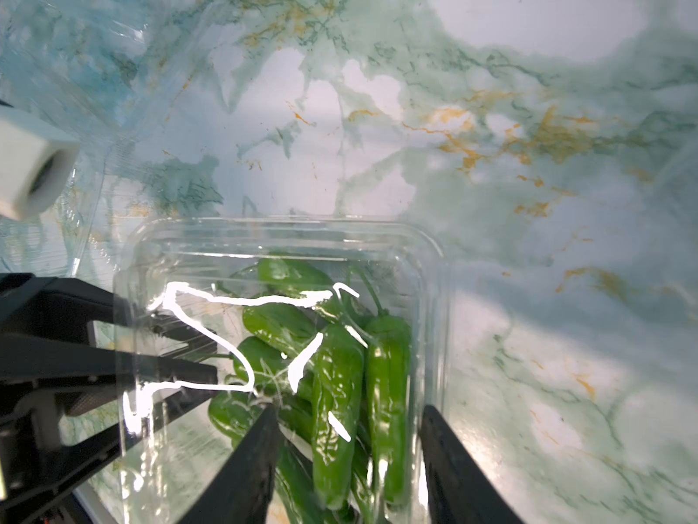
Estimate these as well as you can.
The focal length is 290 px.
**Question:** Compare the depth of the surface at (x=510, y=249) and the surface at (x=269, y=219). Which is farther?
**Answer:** The surface at (x=269, y=219)

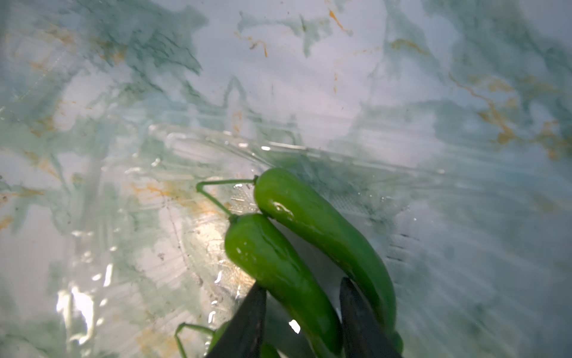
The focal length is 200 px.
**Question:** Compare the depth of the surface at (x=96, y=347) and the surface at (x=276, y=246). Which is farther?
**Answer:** The surface at (x=96, y=347)

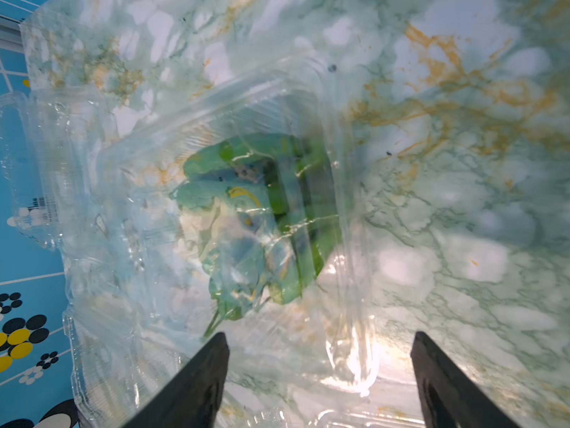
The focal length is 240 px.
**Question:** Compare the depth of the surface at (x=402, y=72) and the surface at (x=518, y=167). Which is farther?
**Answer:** The surface at (x=402, y=72)

